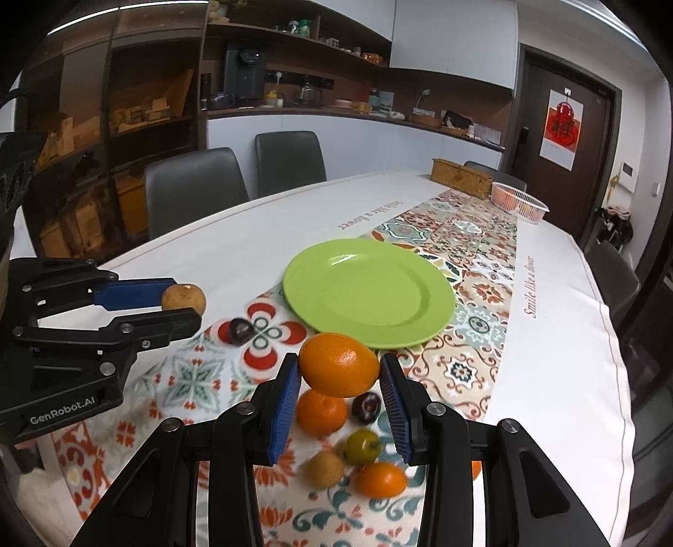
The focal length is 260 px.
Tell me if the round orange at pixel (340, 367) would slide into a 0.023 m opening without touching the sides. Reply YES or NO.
NO
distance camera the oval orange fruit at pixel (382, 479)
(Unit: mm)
The camera is 140 mm from the oval orange fruit at pixel (382, 479).
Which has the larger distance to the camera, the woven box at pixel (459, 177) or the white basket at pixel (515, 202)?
It's the woven box.
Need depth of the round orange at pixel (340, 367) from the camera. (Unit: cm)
Looks like 10.4 cm.
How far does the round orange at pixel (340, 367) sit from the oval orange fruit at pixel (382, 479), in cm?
It comes to 10.6 cm.
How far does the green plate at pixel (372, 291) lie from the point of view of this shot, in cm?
It's roughly 33.4 cm from the lens.
